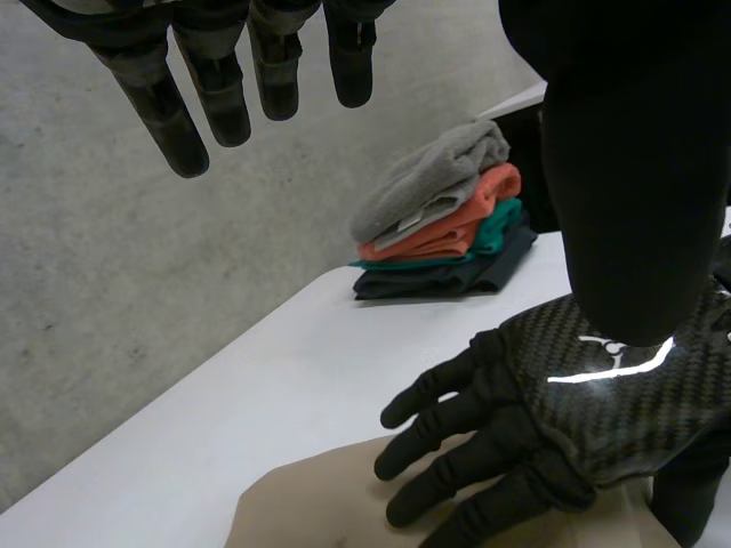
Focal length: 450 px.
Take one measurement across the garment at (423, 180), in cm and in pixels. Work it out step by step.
Real span ≈ 22.6 cm
Edge pixels: (354, 215), (504, 140)
Span in pixels = √((504 - 354)² + (215 - 140)²) = 168 px
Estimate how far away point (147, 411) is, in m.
0.640
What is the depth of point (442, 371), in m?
0.266
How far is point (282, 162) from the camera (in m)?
0.919
